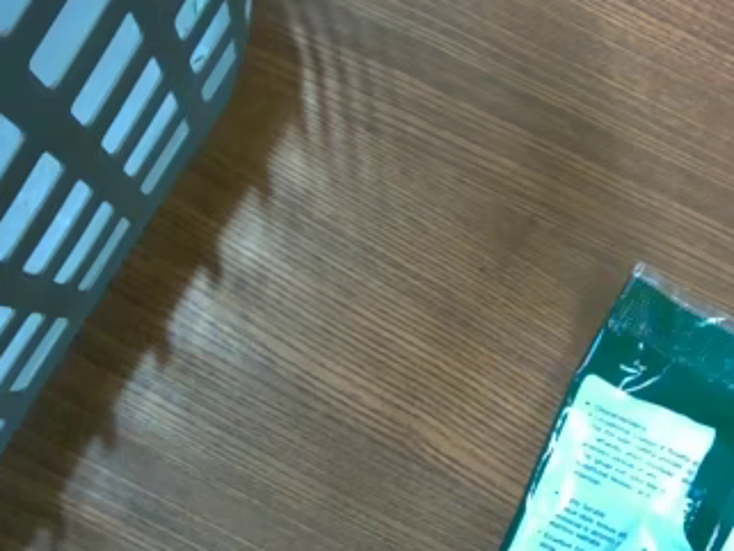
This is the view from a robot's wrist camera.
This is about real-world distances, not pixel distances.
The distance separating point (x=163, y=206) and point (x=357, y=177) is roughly 7.6 cm.
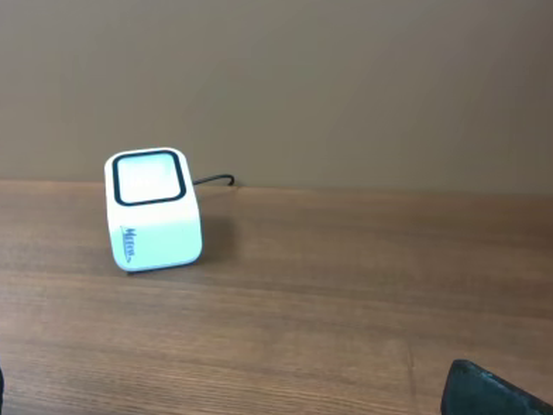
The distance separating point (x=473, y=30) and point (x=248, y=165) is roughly 30.3 cm.
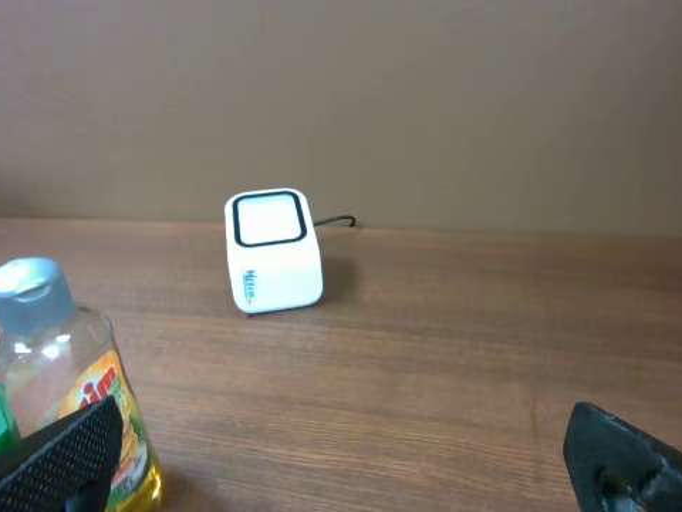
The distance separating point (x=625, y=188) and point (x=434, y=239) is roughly 23.6 cm.
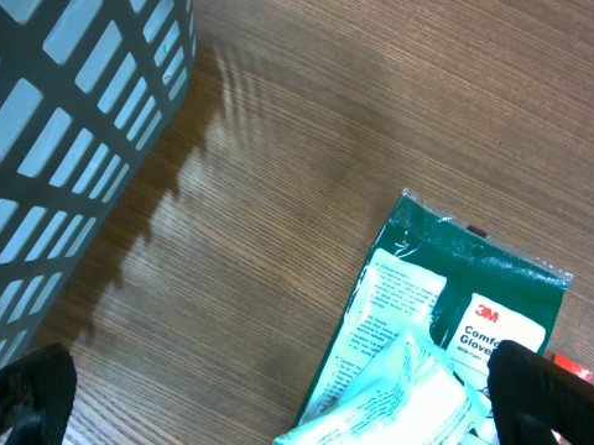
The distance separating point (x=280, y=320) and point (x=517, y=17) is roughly 29.8 cm.
